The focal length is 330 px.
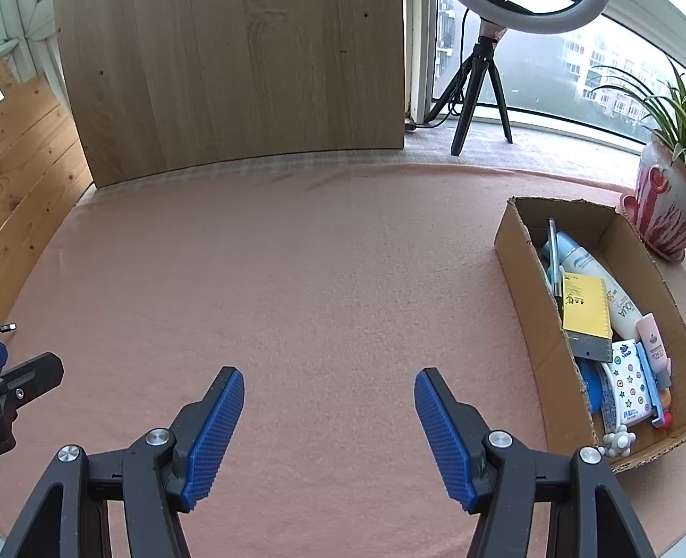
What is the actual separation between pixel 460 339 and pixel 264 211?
26.0cm

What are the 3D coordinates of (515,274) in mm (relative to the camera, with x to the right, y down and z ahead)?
(161, -5, 275)

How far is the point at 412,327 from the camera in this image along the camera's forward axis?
0.273 metres

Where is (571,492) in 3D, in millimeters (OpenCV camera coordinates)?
(58, 52, 54)

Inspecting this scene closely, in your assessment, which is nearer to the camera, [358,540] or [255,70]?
[358,540]

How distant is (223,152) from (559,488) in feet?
1.739

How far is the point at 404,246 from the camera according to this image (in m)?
0.333

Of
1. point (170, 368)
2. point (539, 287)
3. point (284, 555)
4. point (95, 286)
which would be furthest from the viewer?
point (95, 286)

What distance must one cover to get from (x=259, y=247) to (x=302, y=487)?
0.239m

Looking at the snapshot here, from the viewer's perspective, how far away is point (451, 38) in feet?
1.451

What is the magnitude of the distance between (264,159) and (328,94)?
5.35 inches

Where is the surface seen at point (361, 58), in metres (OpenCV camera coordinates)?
(0.029, -0.301, 0.375)

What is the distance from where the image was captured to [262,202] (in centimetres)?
38.9

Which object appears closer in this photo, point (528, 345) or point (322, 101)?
point (528, 345)

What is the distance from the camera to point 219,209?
387 millimetres

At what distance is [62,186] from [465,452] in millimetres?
674

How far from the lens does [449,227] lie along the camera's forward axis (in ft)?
1.148

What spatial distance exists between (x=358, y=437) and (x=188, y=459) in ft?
0.580

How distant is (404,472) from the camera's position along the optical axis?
19.9 cm

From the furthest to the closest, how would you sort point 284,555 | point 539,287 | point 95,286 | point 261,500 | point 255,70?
point 255,70
point 95,286
point 539,287
point 261,500
point 284,555

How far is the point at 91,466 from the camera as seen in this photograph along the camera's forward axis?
5.4 cm

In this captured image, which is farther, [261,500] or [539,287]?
[539,287]

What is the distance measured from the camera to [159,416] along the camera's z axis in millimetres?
224
